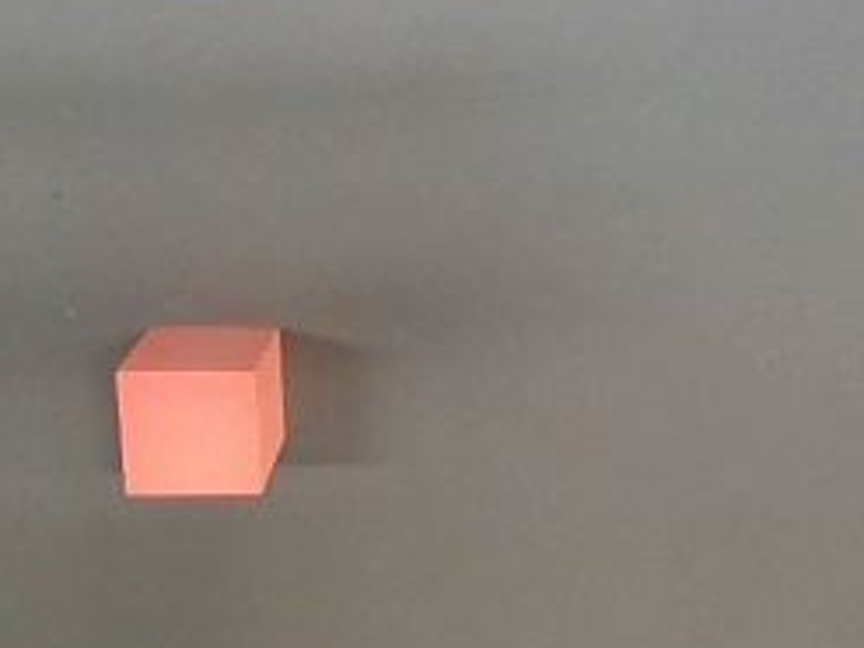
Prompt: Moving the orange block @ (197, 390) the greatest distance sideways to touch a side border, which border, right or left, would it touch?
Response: right

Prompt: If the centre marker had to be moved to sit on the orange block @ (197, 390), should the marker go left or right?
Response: left

